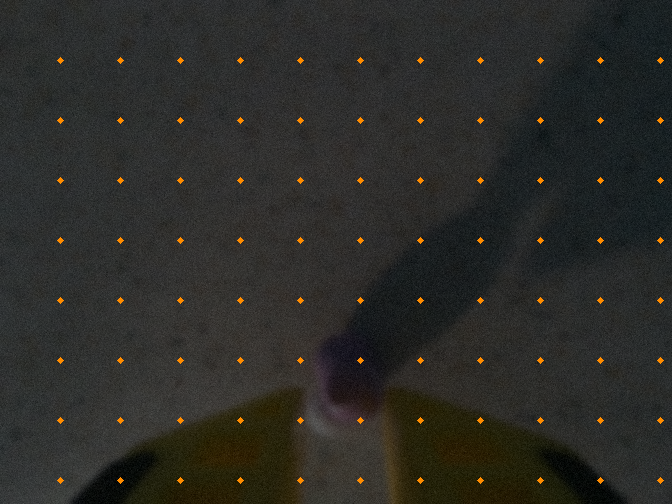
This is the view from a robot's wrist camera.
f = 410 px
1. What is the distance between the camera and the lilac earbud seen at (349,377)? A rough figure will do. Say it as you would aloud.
Ten centimetres
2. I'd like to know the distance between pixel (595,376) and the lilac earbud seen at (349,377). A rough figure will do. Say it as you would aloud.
Six centimetres
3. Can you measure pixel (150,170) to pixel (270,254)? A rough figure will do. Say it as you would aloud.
Four centimetres
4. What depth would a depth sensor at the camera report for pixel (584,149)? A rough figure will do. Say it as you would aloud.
Nine centimetres
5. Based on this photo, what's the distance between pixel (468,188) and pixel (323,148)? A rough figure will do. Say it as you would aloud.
Four centimetres
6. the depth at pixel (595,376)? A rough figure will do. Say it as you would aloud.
Ten centimetres
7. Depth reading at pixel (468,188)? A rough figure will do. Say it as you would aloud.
Ten centimetres
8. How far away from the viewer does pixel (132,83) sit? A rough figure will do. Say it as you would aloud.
Eleven centimetres
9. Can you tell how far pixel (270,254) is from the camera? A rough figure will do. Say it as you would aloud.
Eleven centimetres
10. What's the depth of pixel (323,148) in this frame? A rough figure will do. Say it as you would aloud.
Ten centimetres
